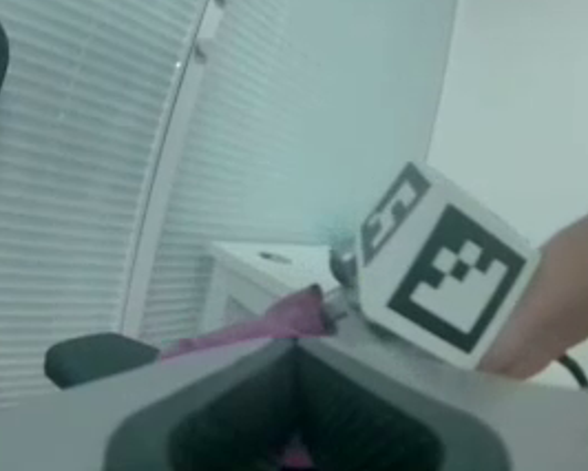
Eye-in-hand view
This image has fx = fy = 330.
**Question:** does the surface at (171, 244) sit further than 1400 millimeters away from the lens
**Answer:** No

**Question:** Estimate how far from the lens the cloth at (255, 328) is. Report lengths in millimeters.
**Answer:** 216

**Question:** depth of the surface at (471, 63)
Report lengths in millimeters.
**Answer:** 1342

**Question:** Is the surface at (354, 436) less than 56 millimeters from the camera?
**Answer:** No

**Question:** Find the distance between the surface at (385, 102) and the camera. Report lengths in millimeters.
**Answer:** 996

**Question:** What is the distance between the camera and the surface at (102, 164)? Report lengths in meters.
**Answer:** 0.467

